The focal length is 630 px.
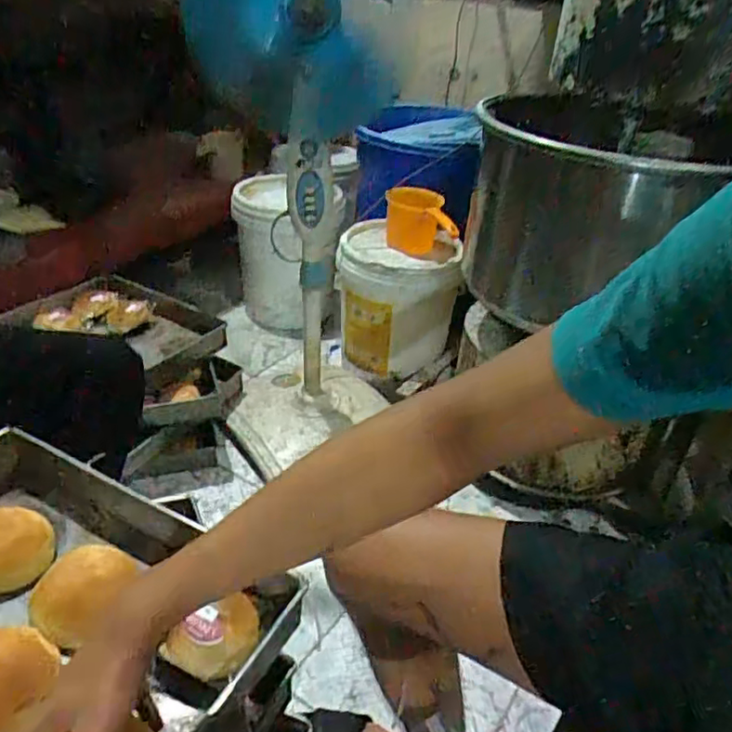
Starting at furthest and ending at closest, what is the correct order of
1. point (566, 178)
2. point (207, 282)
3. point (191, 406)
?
1. point (207, 282)
2. point (191, 406)
3. point (566, 178)

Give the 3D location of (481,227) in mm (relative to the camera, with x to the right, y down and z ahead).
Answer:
(221, -265, 1206)

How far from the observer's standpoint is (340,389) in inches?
64.90

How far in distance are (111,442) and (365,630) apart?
83.0cm

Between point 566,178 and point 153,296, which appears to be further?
point 153,296

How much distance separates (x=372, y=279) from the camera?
1561mm

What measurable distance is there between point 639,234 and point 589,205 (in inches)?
3.93

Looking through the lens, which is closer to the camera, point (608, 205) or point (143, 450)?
point (608, 205)

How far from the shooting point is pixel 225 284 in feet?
7.065

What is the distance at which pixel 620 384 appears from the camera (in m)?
0.327

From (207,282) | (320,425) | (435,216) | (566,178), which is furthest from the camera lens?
(207,282)

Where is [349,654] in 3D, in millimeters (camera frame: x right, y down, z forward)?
(-28, 491, 1073)

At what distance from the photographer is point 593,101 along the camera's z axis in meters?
1.153

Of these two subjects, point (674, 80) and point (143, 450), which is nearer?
point (674, 80)

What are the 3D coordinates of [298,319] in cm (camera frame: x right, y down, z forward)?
(-21.9, -15.2, 204.8)

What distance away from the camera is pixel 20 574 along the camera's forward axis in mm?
627

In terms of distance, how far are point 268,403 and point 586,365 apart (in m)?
1.264

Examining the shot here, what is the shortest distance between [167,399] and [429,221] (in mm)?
795

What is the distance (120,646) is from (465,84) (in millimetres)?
2197

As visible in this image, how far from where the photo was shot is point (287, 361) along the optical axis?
184.9 cm

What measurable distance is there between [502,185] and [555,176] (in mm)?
92

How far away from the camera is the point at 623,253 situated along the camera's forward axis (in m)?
1.097

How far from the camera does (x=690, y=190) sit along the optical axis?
101.2 centimetres
